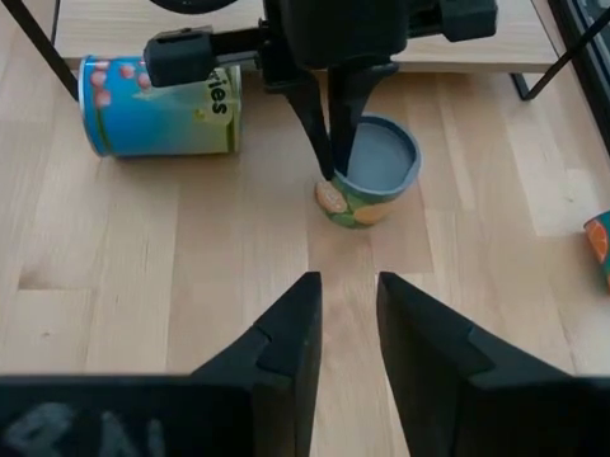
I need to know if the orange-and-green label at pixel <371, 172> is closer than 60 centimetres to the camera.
yep
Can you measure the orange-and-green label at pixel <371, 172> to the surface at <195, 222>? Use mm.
~129 millimetres
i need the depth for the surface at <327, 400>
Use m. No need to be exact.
~0.26 metres
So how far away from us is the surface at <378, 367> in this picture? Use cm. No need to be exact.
~27 centimetres
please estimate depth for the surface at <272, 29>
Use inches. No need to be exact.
~8 inches
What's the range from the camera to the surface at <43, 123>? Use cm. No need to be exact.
~32 centimetres
